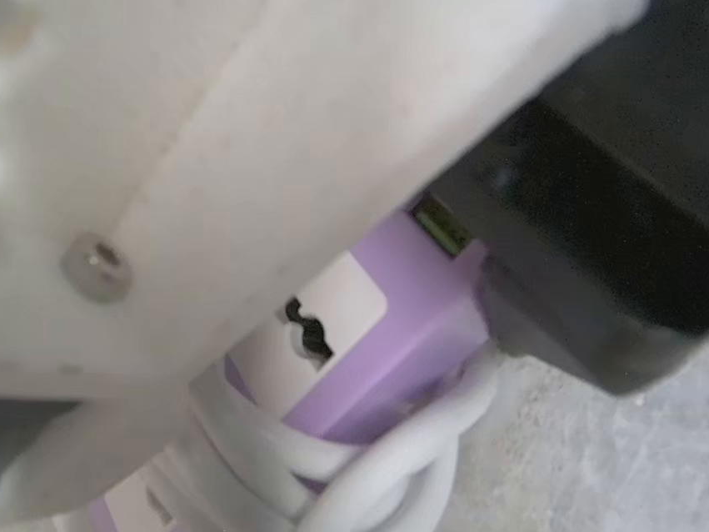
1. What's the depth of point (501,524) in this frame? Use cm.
~14.2 cm
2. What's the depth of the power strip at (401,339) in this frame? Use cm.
~10.1 cm
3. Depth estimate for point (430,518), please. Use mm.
~116 mm
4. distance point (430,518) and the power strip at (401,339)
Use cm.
~3.8 cm
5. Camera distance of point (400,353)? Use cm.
~10.1 cm
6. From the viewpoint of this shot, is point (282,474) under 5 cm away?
no
